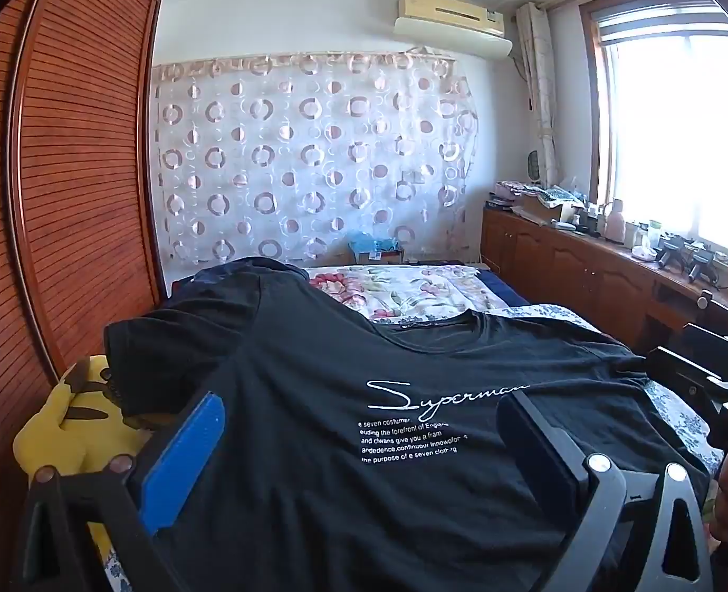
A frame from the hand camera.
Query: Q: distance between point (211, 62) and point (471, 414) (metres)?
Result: 2.36 meters
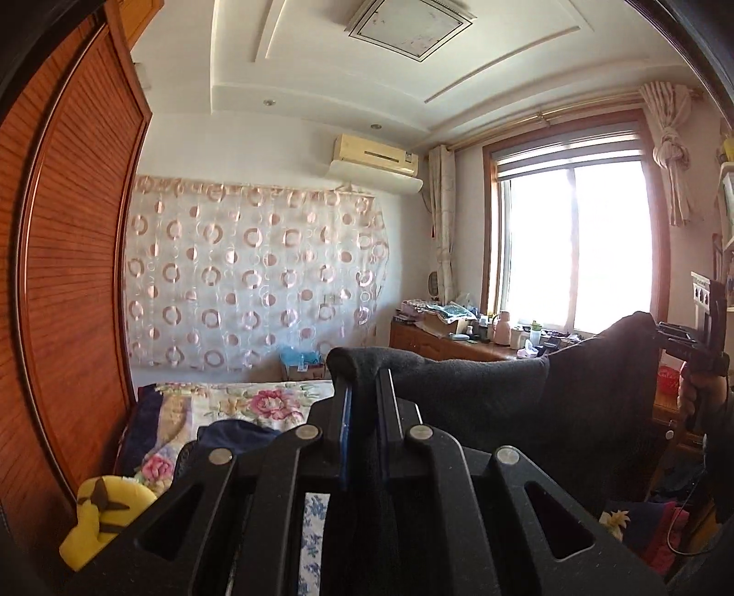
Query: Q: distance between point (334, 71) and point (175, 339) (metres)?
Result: 2.25 meters
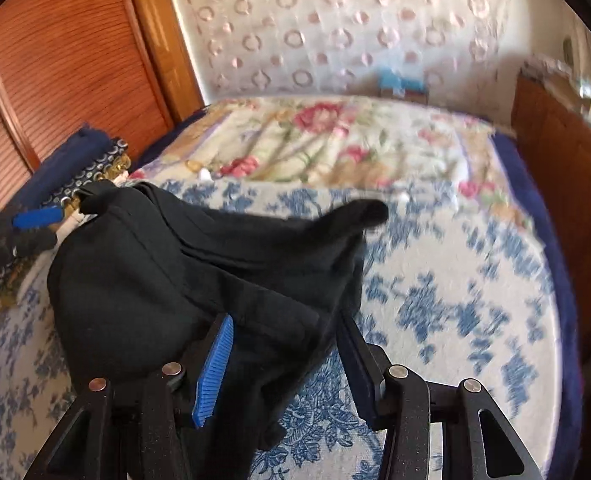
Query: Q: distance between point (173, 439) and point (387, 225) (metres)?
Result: 0.19 meters
